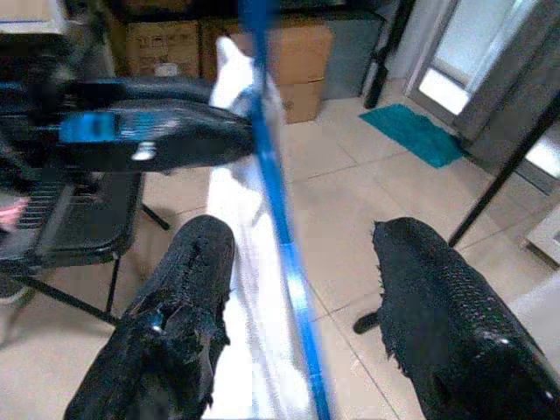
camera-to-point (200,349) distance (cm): 6.4
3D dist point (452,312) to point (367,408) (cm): 99.9
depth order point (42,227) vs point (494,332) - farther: point (42,227)
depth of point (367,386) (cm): 93.3
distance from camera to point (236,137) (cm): 14.5
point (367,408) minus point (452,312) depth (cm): 84.3
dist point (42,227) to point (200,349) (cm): 9.4
